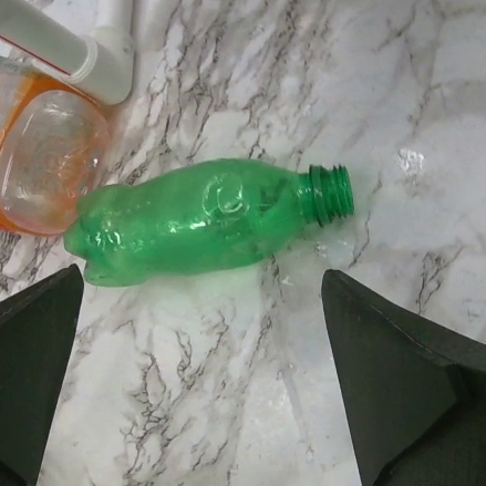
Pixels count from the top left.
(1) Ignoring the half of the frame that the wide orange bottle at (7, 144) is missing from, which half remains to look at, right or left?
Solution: Left
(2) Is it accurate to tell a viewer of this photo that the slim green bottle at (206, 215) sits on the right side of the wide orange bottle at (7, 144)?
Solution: Yes
